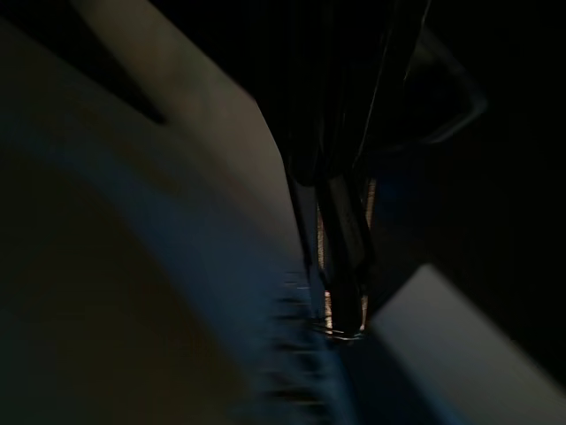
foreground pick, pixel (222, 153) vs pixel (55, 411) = pixel (55, 411)
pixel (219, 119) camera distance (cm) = 84.4
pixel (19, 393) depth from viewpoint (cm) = 8.7
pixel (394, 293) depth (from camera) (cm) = 82.2
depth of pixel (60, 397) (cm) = 9.4
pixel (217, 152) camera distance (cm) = 84.2
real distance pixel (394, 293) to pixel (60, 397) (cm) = 80.5
